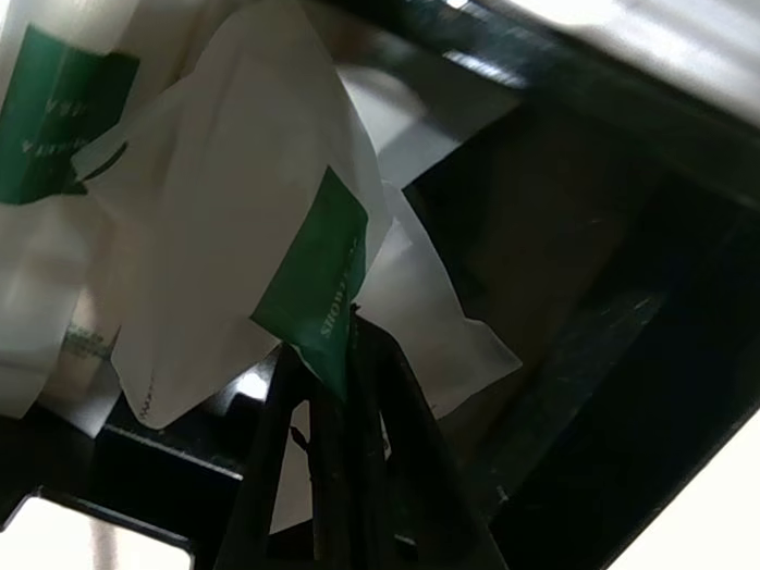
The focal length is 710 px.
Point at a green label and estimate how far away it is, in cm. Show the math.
Pixel: (68, 87)
Opposite edges: (33, 201), (81, 50)
Span in pixels = √((81 − 33)² + (201 − 50)²) = 158 px
Actual span ≈ 2.8 cm
Distance from the camera = focal length × actual span ÷ span in pixels = 710 × 2.8 ÷ 158 = 12.6 cm
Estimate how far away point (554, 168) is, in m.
0.153
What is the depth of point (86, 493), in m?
0.170
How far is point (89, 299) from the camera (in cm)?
16.6
